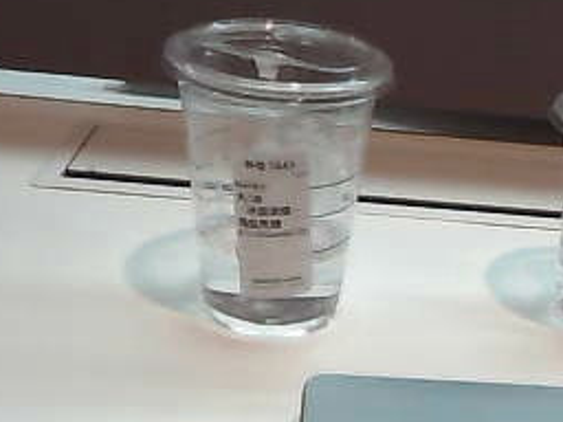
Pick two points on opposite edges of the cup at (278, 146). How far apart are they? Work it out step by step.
Actual size ≈ 14.1 cm
Opposite edges: (278, 20), (278, 335)
Size in pixels = 335 - 20 = 315 px
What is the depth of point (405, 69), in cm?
69.3
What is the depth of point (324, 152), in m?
0.41
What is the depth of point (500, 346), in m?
0.47
